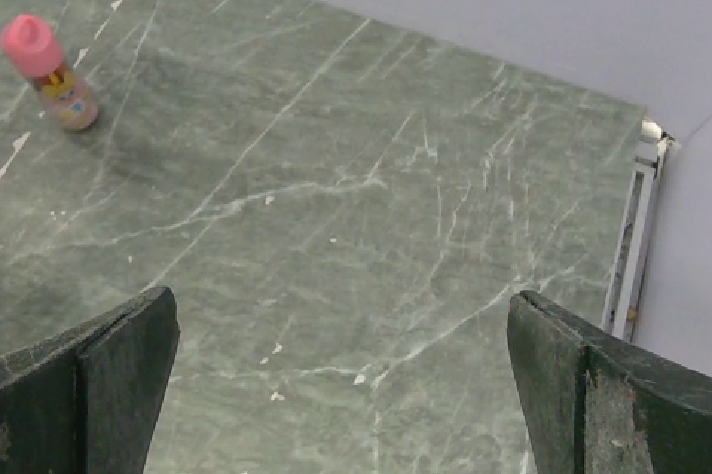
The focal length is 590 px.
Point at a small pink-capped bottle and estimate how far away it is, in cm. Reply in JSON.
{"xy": [31, 46], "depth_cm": 48.6}
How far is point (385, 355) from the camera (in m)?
0.524
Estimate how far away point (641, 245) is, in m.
0.609
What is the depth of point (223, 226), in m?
0.564
